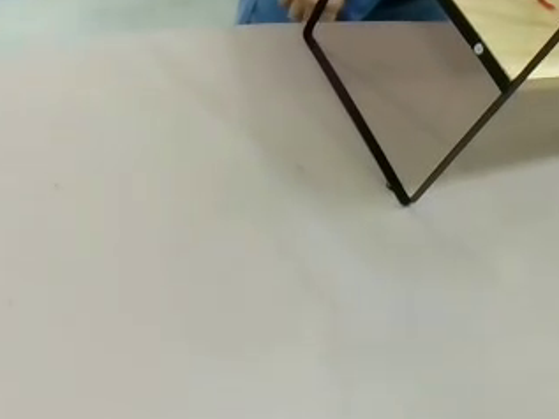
* **the brown counter seen at (207, 275) depth from viewpoint:** 47.6 cm.
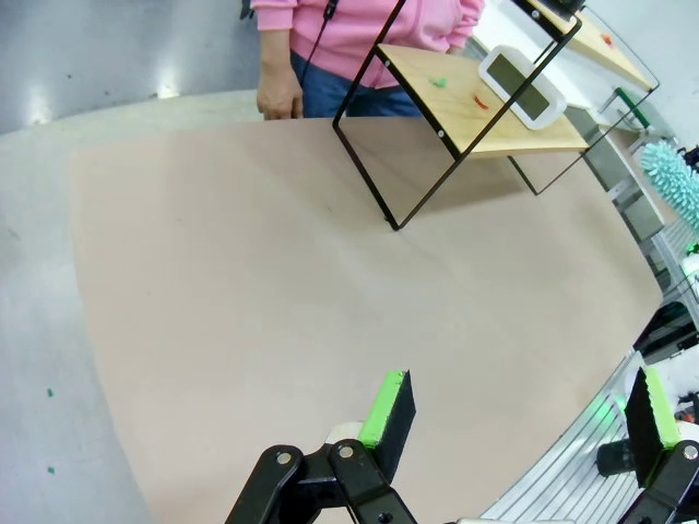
* **the spot at (233, 204) depth from viewpoint:** 49.1 cm.
